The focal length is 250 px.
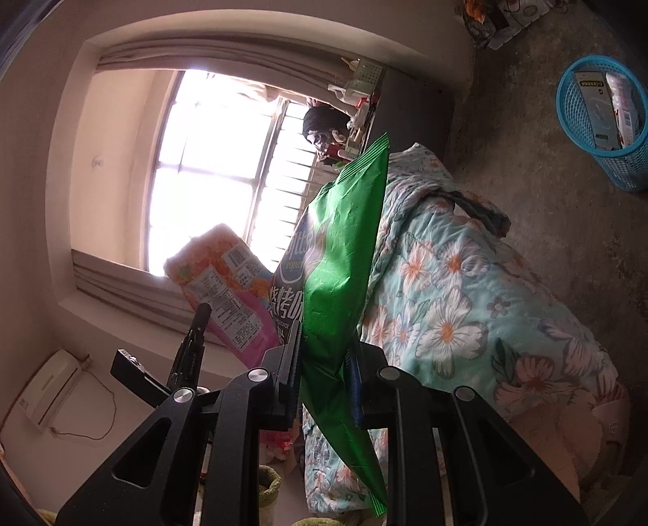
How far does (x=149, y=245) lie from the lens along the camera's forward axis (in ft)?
8.618

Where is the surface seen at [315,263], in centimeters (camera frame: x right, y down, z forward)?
(-0.3, -0.2, 12.6)

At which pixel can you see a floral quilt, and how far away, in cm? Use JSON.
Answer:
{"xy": [458, 308], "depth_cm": 17.5}

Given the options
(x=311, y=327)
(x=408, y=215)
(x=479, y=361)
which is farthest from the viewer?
(x=408, y=215)

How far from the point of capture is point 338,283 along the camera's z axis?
0.328 feet

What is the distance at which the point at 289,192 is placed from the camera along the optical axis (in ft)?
7.875

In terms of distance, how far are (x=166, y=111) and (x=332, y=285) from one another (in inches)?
126.45

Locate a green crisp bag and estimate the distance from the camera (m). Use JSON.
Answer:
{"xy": [344, 259], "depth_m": 0.102}

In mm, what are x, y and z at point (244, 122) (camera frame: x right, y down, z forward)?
(-816, -1541, 2243)

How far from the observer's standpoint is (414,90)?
3.086ft

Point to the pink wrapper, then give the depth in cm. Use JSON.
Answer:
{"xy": [227, 283], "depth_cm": 33.5}

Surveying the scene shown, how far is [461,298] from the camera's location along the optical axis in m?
0.175

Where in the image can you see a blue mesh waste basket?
(604, 121)

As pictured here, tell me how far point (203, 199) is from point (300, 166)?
1.151m

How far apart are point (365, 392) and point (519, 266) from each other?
0.665 ft

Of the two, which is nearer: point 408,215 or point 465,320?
point 465,320

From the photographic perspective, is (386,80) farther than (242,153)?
No

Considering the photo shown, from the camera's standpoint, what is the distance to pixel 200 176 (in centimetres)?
240.2

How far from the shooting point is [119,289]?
1.380 meters

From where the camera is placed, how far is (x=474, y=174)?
809 mm

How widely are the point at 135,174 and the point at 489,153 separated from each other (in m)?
3.316
